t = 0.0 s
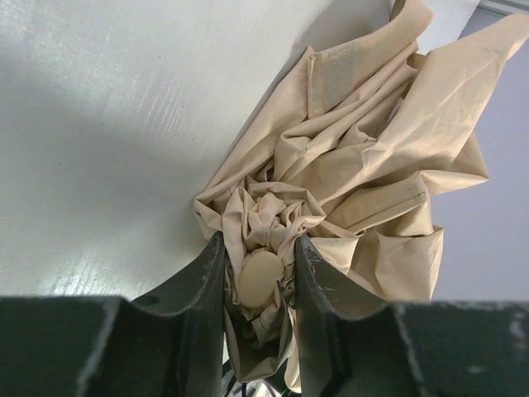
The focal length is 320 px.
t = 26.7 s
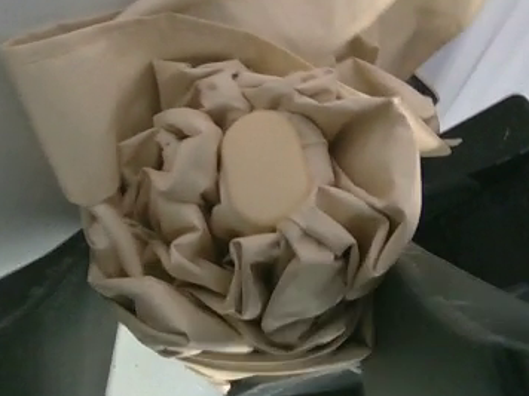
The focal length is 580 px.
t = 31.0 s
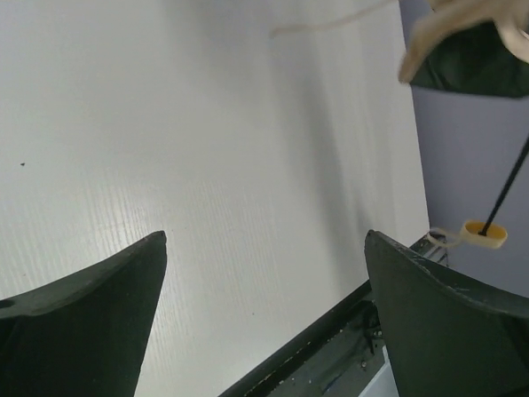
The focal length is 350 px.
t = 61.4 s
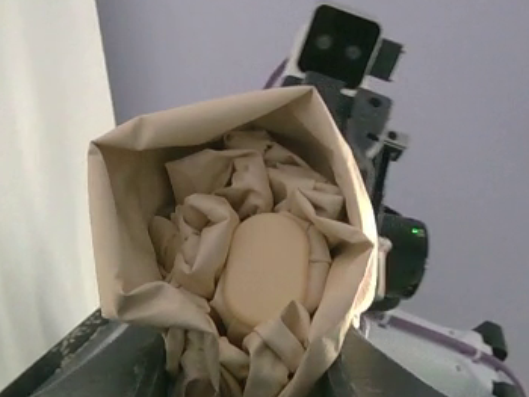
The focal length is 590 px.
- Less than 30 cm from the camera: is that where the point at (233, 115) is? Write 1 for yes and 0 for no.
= 1
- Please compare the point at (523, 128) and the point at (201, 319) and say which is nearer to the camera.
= point at (201, 319)
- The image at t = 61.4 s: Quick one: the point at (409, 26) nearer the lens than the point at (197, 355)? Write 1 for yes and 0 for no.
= 0
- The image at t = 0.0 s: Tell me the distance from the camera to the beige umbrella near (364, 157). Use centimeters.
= 16.0
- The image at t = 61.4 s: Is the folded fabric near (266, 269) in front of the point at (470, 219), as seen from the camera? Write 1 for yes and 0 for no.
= 1
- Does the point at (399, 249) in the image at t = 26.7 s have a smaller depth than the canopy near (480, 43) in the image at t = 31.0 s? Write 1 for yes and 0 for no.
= 1
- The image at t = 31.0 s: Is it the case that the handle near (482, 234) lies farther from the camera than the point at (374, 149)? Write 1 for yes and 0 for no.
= 0
